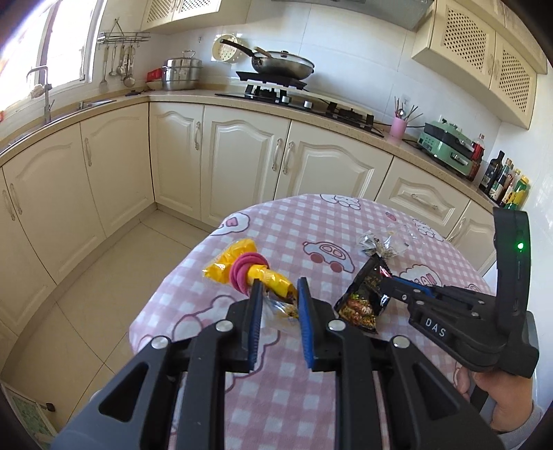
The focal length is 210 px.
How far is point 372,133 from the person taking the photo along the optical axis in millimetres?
692

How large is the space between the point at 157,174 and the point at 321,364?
1.34m

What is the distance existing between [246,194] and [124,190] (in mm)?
713

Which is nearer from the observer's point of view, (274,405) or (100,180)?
(274,405)

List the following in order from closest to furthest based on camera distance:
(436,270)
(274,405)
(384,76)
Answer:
(274,405)
(436,270)
(384,76)

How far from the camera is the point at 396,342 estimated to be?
0.06 metres

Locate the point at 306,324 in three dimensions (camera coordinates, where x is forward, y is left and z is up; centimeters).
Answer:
(8.3, -1.2, -3.9)

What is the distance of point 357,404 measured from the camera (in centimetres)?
3.9

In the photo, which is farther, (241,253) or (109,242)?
(109,242)

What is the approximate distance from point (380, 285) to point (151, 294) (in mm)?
994

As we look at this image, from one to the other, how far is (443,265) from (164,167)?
129.2cm

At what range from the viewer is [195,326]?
0.509 feet

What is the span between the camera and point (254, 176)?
910 mm

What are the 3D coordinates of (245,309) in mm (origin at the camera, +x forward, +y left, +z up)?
(89, 14, -34)

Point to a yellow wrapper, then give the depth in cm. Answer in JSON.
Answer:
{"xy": [254, 272], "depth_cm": 13.0}

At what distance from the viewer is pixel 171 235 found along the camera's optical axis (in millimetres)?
1161

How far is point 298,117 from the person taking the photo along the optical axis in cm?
70.0

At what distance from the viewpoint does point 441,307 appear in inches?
4.77
